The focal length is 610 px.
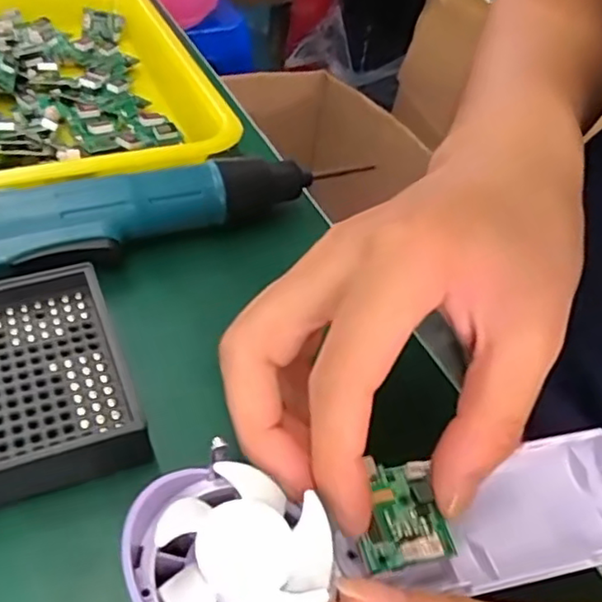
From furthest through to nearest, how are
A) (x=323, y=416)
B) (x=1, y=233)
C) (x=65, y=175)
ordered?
(x=65, y=175), (x=1, y=233), (x=323, y=416)

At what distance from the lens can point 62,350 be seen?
0.238m

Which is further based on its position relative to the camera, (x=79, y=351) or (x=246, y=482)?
(x=79, y=351)

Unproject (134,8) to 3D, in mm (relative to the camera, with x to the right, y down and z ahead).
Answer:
(-126, -219, 448)

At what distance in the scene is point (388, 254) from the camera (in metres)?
0.181

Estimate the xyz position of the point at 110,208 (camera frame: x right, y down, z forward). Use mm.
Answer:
(-90, -44, 277)

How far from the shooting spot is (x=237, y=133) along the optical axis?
13.49 inches

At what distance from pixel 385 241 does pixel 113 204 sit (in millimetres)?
149

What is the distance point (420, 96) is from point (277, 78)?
1.223 ft

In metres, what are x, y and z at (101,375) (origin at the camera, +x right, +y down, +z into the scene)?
(-0.079, 0.030, 0.232)

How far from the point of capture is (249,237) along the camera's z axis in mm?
323

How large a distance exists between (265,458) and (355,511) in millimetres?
29

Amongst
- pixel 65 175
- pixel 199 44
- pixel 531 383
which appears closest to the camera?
pixel 531 383

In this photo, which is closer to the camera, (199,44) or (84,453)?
(84,453)

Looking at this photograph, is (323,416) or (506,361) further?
(506,361)

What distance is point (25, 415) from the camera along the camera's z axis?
0.705 ft

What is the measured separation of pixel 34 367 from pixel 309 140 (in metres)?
1.009

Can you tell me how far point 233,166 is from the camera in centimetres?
31.4

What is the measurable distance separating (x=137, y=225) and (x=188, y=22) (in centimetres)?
89.1

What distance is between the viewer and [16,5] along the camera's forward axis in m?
0.442

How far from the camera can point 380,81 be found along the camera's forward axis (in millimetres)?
1455

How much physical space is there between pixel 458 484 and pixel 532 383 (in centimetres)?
3.8

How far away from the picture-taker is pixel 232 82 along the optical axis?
102.5 cm
